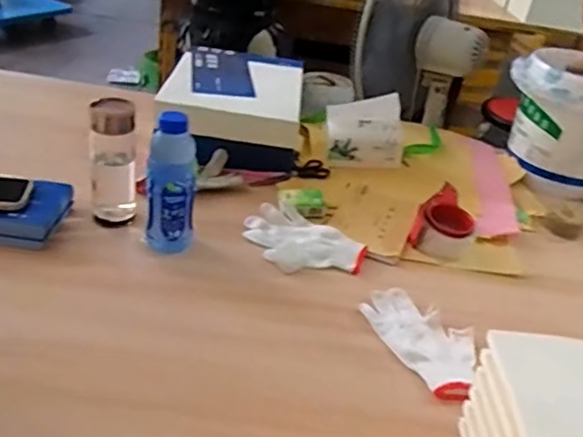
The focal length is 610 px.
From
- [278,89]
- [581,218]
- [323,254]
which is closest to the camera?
[323,254]

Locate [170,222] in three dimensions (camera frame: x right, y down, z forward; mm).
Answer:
(-168, 6, 845)

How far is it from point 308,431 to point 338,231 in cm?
36.4

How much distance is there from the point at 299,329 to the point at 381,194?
1.197ft

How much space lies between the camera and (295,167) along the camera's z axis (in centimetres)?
111.1

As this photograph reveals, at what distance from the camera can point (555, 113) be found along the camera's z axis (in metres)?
1.143

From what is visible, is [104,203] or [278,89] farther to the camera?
[278,89]

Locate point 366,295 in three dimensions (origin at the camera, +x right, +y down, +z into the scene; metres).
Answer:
(0.106, 0.109, 0.857)

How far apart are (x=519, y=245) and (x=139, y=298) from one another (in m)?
0.624

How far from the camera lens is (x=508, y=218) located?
1.071m

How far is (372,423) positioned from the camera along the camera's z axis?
66.9cm

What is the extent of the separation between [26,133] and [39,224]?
488mm

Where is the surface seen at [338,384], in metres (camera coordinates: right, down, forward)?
(0.055, 0.194, 0.710)

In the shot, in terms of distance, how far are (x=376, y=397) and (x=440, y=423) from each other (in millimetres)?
75

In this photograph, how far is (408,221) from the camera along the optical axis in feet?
3.352

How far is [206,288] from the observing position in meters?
0.836

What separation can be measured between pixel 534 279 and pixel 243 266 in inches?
18.08

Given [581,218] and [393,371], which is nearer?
[393,371]

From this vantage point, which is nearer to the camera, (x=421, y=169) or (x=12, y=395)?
(x=12, y=395)

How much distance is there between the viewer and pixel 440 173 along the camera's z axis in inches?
44.79

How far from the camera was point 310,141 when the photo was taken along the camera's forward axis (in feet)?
3.909

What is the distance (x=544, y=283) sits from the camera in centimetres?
95.2

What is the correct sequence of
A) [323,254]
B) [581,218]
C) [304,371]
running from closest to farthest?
[304,371], [323,254], [581,218]
